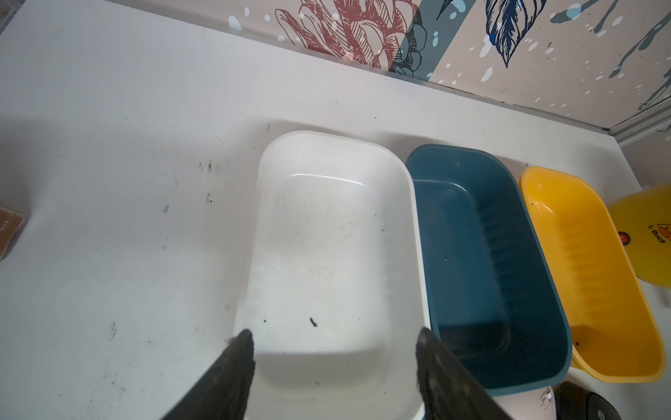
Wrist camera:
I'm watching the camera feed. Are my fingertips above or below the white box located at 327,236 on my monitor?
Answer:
In the photo, the fingertips are below the white box located at 327,236.
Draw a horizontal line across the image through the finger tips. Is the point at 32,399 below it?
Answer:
Yes.
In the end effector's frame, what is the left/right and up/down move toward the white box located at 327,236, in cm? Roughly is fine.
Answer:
It's 1 cm left and 7 cm down in the gripper's frame.
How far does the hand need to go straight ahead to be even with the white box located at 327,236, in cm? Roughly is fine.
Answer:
The white box located at 327,236 is 17 cm ahead.
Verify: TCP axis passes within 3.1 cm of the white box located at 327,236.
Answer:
no
